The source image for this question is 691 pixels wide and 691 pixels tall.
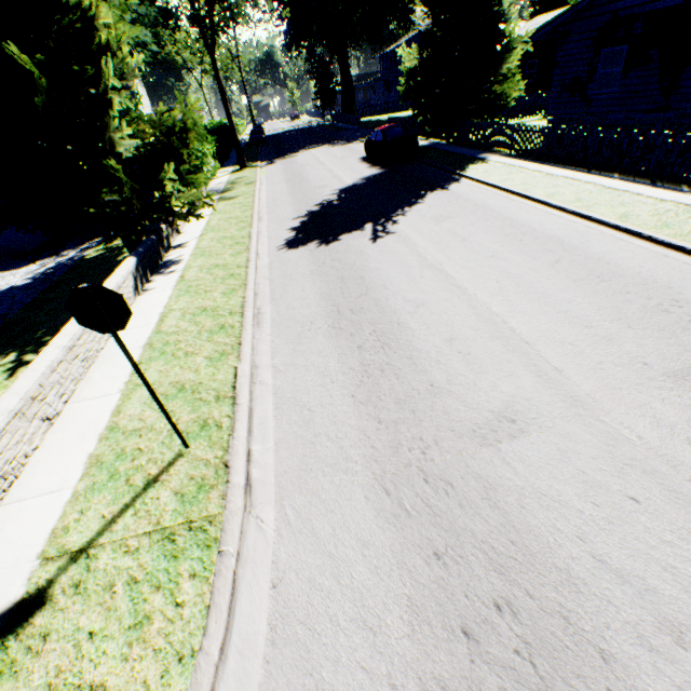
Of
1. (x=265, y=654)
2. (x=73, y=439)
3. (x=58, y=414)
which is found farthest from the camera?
(x=58, y=414)

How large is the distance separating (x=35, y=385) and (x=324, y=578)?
4.99m

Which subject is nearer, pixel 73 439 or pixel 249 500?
pixel 249 500

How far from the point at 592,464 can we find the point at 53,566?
18.5 feet

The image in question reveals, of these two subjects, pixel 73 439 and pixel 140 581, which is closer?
pixel 140 581

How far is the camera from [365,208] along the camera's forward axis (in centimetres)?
1279

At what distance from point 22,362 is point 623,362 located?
10828mm

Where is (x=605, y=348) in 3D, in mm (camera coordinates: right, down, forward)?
(3790, 39, 5043)

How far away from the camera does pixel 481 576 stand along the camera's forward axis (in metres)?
2.99

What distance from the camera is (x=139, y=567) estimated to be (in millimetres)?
3363

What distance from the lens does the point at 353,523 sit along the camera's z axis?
3.53 m

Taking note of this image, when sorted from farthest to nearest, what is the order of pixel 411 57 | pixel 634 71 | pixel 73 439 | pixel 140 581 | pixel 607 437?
pixel 411 57
pixel 634 71
pixel 73 439
pixel 607 437
pixel 140 581

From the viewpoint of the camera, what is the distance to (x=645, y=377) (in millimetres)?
4500

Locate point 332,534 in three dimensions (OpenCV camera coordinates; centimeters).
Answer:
(-14, 190, 346)

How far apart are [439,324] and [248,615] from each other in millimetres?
4848

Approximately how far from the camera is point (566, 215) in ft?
31.1

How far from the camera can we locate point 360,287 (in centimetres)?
771

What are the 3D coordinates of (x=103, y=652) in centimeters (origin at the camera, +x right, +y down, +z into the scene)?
(-200, 253, 285)

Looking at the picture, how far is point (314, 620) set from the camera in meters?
2.89

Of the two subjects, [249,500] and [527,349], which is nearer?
[249,500]

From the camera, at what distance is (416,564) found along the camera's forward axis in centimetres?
314

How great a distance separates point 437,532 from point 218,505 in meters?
2.32

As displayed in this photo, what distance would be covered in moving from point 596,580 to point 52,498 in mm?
5771
